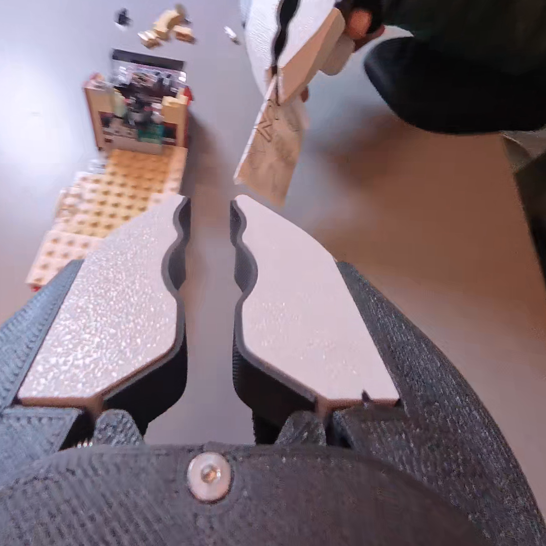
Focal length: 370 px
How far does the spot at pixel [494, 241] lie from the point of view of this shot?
~290 millimeters
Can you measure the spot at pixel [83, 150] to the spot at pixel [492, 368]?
~292 millimeters
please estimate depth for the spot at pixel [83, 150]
~237 millimeters
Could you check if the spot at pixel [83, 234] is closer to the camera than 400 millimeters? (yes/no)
Yes
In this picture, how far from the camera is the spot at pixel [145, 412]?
~72 millimeters
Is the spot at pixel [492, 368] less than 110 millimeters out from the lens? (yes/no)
No
